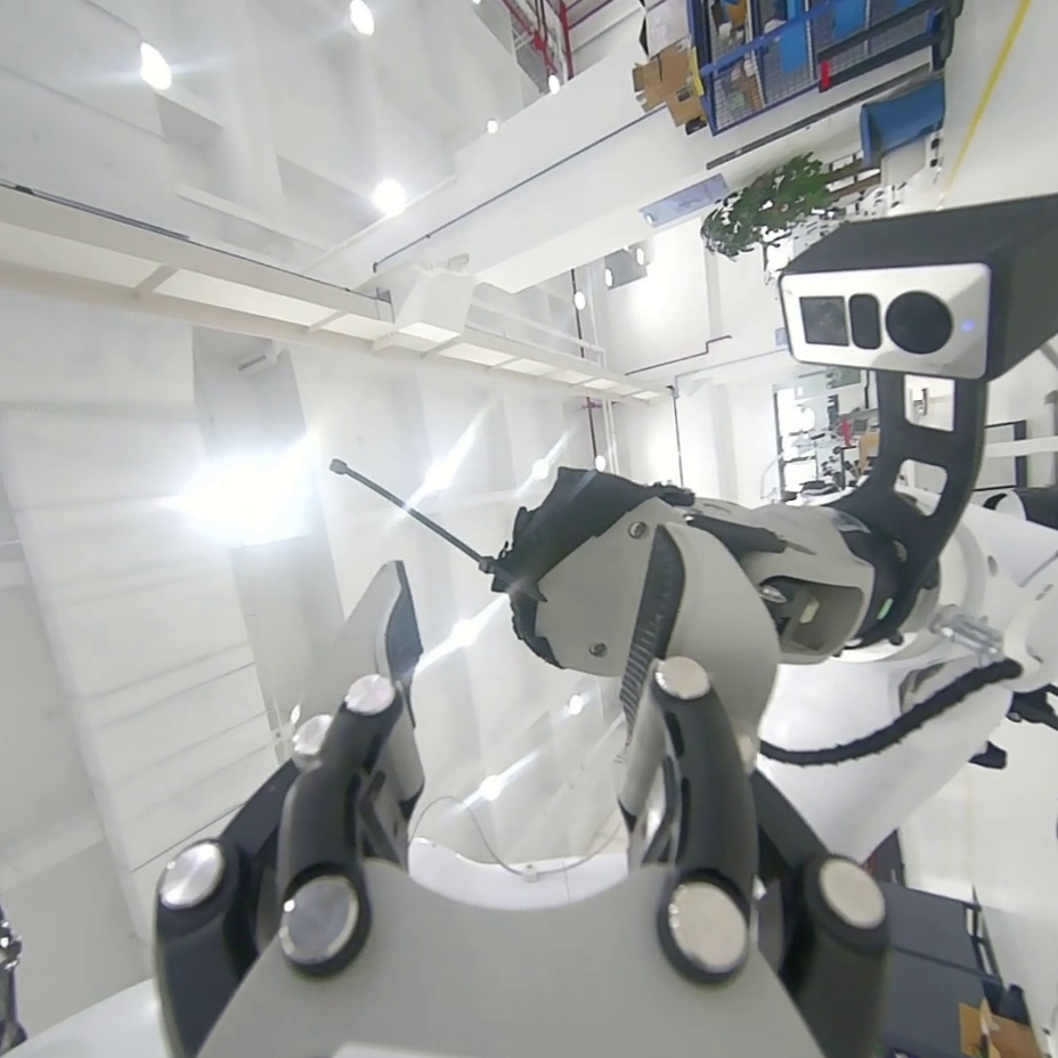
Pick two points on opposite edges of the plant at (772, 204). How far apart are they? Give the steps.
True size ≈ 53.2 cm
Edges: (756, 179), (789, 229)
Apparent size = √((789 − 756)² + (229 − 179)²) = 60 px
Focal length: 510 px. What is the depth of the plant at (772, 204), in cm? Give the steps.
Depth = focal length × true size / apparent size = 510 × 53.2 / 60 = 452.2 cm
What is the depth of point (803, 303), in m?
0.158
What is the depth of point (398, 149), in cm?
547.2
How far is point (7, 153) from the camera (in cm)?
328.4
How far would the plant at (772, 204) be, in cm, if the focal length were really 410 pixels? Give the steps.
Depth = focal length × true size / apparent size = 410 × 53.2 / 60 = 363.5 cm
